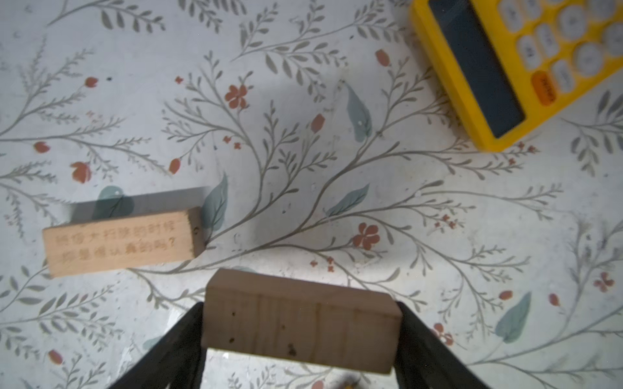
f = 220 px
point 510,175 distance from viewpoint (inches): 5
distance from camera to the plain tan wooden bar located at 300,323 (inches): 3
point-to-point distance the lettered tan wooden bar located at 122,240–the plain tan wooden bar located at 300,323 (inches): 4
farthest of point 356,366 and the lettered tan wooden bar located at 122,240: lettered tan wooden bar located at 122,240
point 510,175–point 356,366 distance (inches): 5
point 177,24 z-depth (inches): 5
